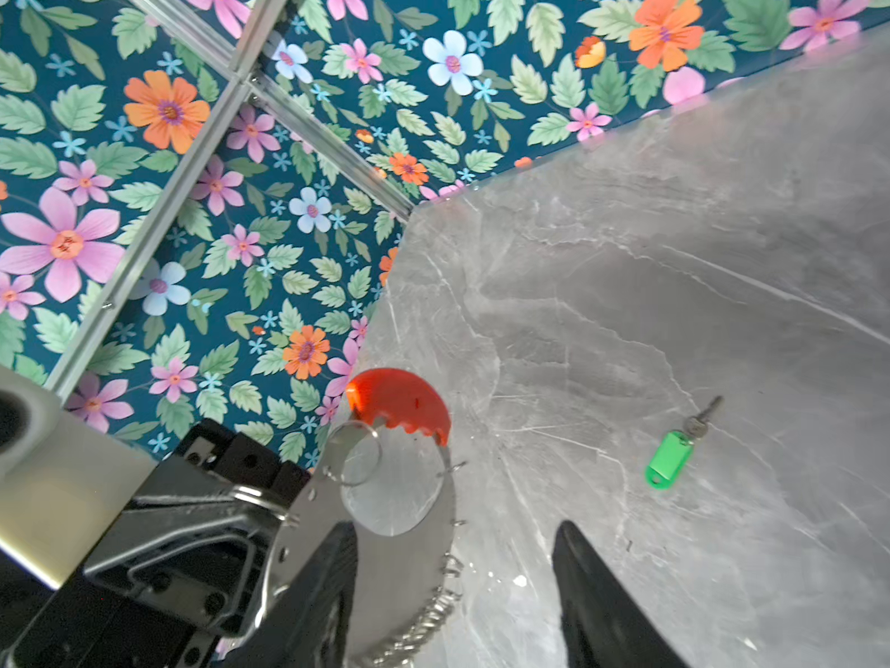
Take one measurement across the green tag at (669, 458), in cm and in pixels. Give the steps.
Physical size ≈ 4.8 cm
Endpoints: (653, 486), (684, 434)
Apparent size = √((684 - 653)² + (486 - 434)²) = 61 px
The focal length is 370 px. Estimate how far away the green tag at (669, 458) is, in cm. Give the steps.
Depth = focal length · physical size / apparent size = 370 · 4.8 / 61 = 29.1 cm
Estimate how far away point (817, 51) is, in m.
0.378
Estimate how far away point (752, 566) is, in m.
0.256
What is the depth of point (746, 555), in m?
0.260
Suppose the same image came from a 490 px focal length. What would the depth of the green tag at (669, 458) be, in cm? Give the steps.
Depth = focal length · physical size / apparent size = 490 · 4.8 / 61 = 38.6 cm
